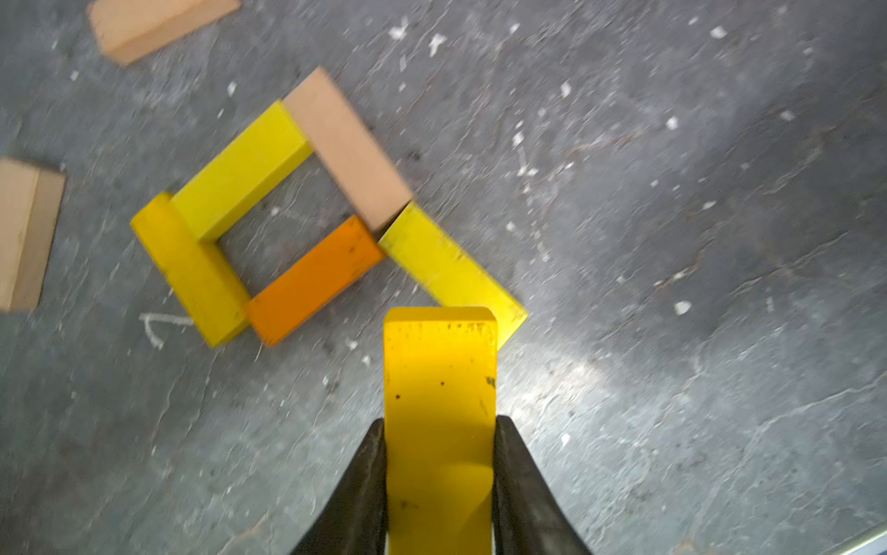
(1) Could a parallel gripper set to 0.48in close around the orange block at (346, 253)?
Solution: no
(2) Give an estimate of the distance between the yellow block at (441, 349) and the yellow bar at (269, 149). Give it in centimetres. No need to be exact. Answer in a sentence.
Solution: As the crow flies, the yellow block at (441, 349) to the yellow bar at (269, 149) is 17cm.
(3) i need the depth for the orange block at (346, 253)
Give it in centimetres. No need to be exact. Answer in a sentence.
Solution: The orange block at (346, 253) sits 18cm from the camera.
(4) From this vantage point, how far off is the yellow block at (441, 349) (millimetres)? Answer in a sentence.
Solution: The yellow block at (441, 349) appears at a camera distance of 72mm.
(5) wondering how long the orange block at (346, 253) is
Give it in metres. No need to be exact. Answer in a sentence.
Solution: Along its longest axis, the orange block at (346, 253) measures 0.09m.
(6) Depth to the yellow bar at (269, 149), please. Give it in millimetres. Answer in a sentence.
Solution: The z-distance from the camera to the yellow bar at (269, 149) is 179mm.
